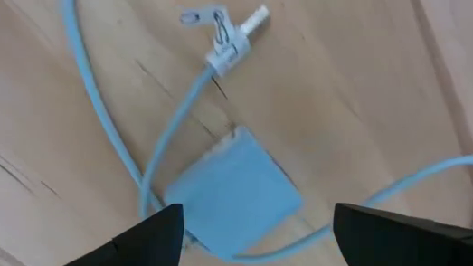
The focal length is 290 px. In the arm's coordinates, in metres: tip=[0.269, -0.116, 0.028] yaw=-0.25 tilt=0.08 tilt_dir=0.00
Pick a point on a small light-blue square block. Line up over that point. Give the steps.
Small light-blue square block: at (233, 195)
Spot straight below the gripper: (250, 185)
Gap right in the picture ≈ -0.008 m
Gap up in the picture ≈ -0.005 m
Picture right, in the arm's axes = (cos(yaw), sin(yaw)) = (cos(-0.25), sin(-0.25)) = (0.969, -0.247)
Picture up, in the arm's axes = (-sin(yaw), cos(yaw)) = (0.247, 0.969)
Move = gap right * picture right + gap up * picture up = -0.008 * (0.969, -0.247) + (-0.005) * (0.247, 0.969) = (-0.009, -0.003) m
New position = tip + move = (0.269, -0.116) + (-0.009, -0.003) = (0.260, -0.119) m
Length of the move = sqrt((-0.009)^2 + (-0.003)^2) = 0.009 m
Lined up before the move (within 0.02 m)? 0.009 < 0.02, so yes
